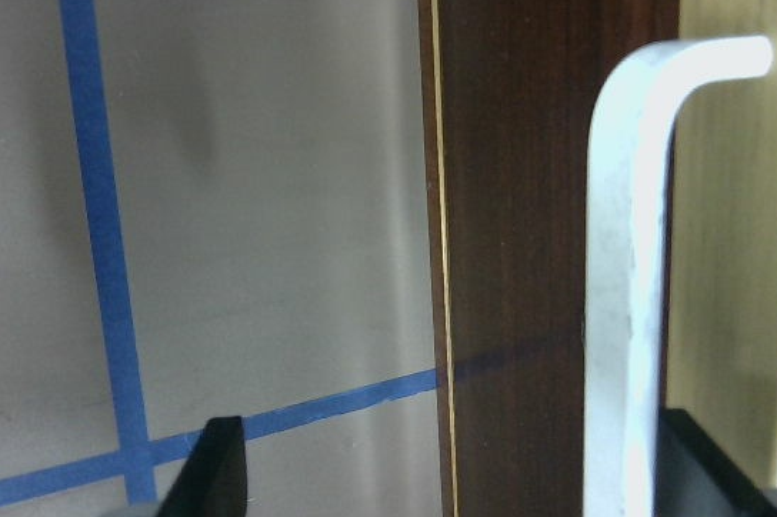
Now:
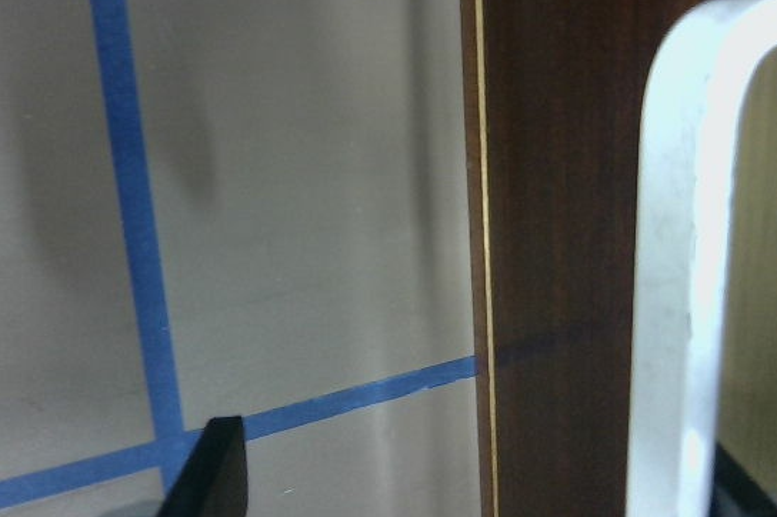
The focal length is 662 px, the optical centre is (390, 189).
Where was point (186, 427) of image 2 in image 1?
[150, 437]
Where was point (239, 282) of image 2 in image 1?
[203, 297]
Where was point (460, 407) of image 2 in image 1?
[422, 420]
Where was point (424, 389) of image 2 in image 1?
[386, 401]
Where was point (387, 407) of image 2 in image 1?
[349, 419]
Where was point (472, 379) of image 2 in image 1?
[432, 391]
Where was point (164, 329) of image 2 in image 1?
[131, 342]
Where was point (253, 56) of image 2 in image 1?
[218, 82]
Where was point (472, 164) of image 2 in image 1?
[431, 186]
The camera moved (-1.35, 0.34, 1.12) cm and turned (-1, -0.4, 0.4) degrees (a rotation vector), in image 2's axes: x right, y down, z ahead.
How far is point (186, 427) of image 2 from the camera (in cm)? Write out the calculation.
Match in image 1: (150, 437)
Lens distortion: small
Without the rotation = (150, 437) rotated by (1, 0.4, -0.4) degrees = (158, 425)
Disparity in x = 158 - 186 = -28 px
Pixels from centre = 158 - 390 = -232 px
Depth = (focal length * move right - pixels from centre * move ahead) / disparity = (662 * (-1.35) - (-232) * 1.12) / (-28) = (-893.7 - (-259.84)) / (-28) = -633.86 / (-28) = 22.6 cm
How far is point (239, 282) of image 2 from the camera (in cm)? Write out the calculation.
Match in image 1: (203, 297)
Lens distortion: small
Without the rotation = (203, 297) rotated by (1, 0.4, -0.4) degrees = (209, 286)
Disparity in x = 209 - 239 = -30 px
Pixels from centre = 209 - 390 = -181 px
Depth = (focal length * move right - pixels from centre * move ahead) / disparity = (662 * (-1.35) - (-181) * 1.12) / (-30) = (-893.7 - (-202.72)) / (-30) = -690.98 / (-30) = 23.0 cm
